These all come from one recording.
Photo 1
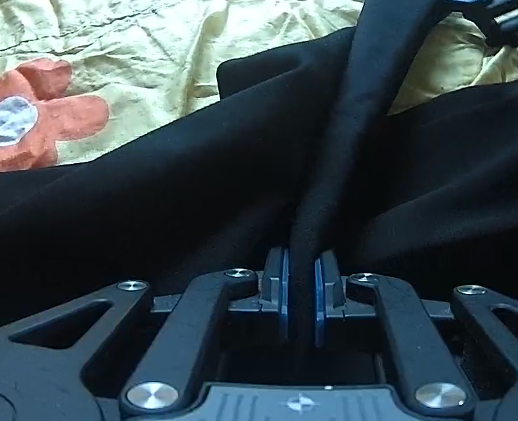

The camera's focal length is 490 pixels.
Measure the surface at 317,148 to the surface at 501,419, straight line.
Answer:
About 0.139 m
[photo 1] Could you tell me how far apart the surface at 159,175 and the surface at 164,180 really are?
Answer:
About 0.002 m
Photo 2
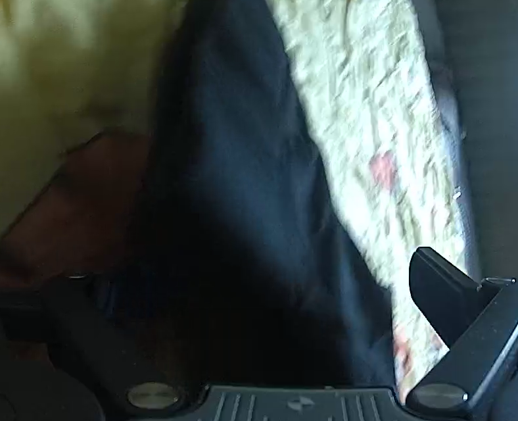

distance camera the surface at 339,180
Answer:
About 0.345 m
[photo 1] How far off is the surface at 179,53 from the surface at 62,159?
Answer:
About 0.096 m
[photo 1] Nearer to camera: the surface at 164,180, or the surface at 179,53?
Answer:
The surface at 164,180
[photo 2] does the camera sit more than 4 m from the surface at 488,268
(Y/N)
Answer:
N
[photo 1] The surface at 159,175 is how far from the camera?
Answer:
About 0.161 m
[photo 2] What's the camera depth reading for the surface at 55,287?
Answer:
About 0.097 m
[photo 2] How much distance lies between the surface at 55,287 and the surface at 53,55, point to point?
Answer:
About 0.066 m
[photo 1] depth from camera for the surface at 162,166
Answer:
About 0.162 m
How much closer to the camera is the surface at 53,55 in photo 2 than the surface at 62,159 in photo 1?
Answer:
0.083 m
